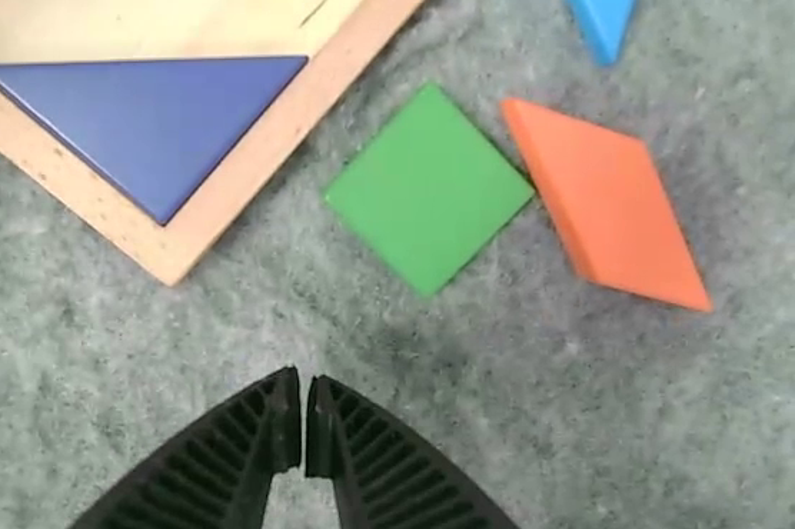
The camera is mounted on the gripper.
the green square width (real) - 3.6 cm
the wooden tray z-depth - 14.3 cm
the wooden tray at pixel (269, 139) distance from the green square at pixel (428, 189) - 3.8 cm
